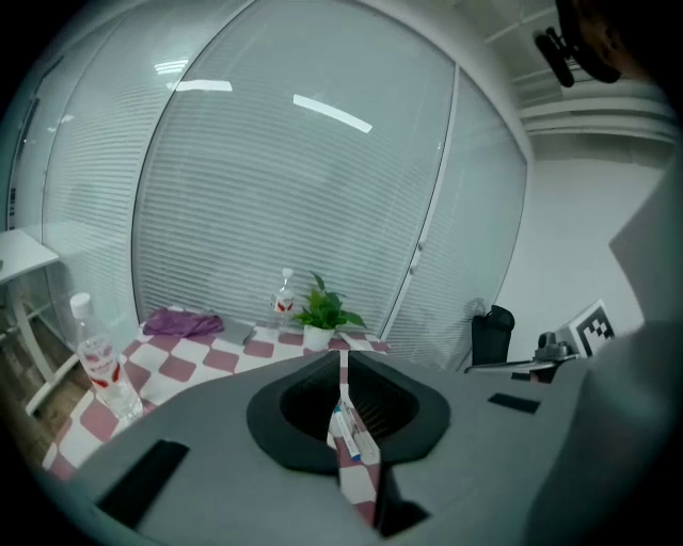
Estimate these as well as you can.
Range to pixel x=288, y=179? Measure in centimeters.
approx. 46.0 centimetres
Is the distance from the camera to pixel x=242, y=325 greater than the distance to pixel x=342, y=385? Answer yes or no.
yes
Order pixel x=296, y=227 and pixel x=429, y=293 by distance to the camera: which is closest?
pixel x=296, y=227
